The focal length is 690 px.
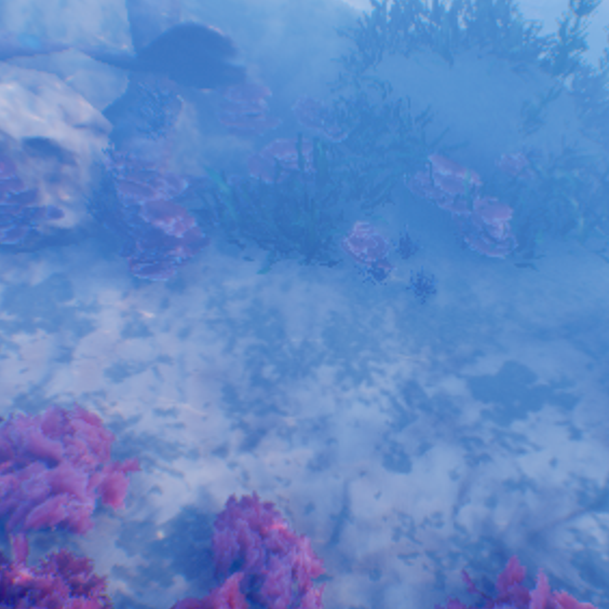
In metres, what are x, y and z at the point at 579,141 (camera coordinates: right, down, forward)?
(6.05, -3.56, 14.50)

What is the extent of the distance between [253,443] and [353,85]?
818 cm

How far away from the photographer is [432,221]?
44.2 ft

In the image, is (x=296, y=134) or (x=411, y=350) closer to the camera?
(x=411, y=350)

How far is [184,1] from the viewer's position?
50.5 feet

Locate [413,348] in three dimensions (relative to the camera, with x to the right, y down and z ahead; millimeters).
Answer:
(1823, 724, 11125)

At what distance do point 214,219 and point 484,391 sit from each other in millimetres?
5984

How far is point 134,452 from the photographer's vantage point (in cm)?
934

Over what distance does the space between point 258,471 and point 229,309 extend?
11.1 ft

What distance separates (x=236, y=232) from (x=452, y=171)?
14.0 ft

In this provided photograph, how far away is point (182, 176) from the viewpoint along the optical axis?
13695 millimetres

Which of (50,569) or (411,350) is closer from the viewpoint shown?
(50,569)

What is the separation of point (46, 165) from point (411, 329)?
6.71 m

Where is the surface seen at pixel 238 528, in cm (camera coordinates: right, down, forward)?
(-68, 247, 774)

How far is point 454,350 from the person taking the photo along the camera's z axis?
36.3 feet

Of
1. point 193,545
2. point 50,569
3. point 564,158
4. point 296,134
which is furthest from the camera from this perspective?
point 296,134

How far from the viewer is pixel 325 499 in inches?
353

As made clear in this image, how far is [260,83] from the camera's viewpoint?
15405 mm

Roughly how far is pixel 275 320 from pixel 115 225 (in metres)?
3.34

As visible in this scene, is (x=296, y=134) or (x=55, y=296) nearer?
(x=55, y=296)

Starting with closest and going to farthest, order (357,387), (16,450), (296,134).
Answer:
(16,450) < (357,387) < (296,134)

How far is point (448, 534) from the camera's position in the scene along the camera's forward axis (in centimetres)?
827

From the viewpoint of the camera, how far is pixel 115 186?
40.7 feet
